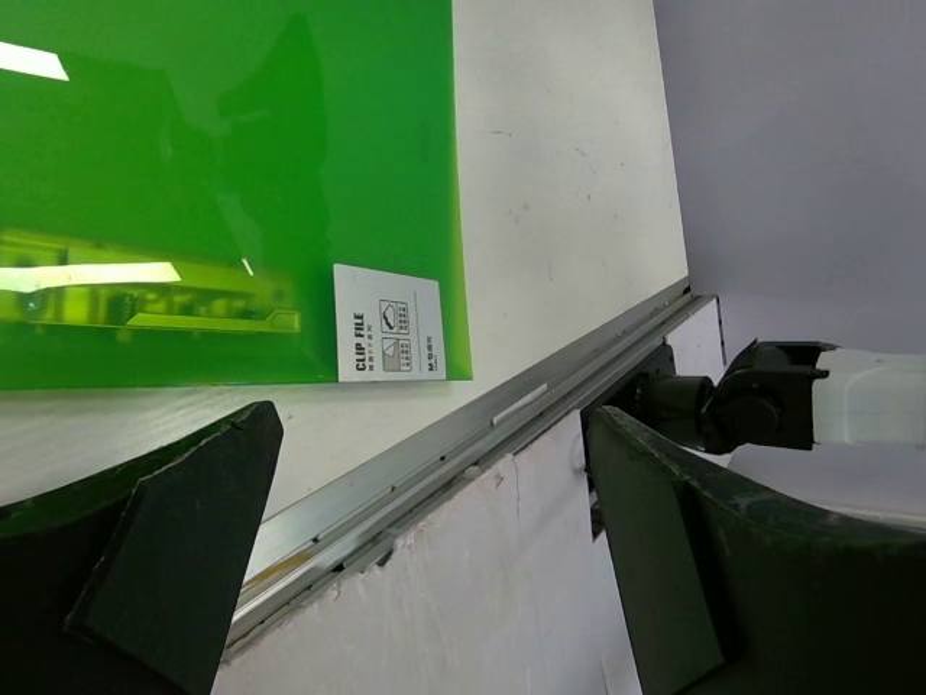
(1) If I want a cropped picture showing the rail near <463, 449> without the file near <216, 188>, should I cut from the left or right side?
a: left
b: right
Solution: a
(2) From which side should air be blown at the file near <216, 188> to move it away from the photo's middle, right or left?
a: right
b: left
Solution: a
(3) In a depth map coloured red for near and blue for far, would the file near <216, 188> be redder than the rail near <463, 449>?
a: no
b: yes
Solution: b
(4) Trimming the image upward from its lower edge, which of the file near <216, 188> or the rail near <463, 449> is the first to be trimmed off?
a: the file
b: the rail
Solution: b
